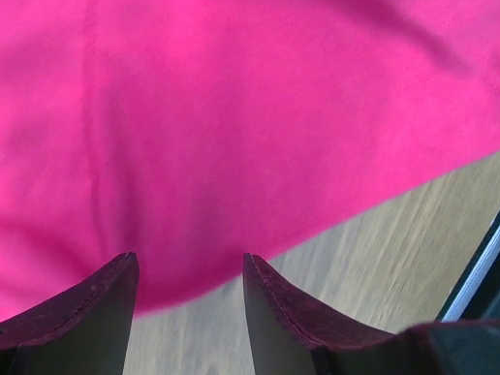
forward distance from the gripper tips along the gripper's axis to the pink cloth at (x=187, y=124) (millimetres): 33
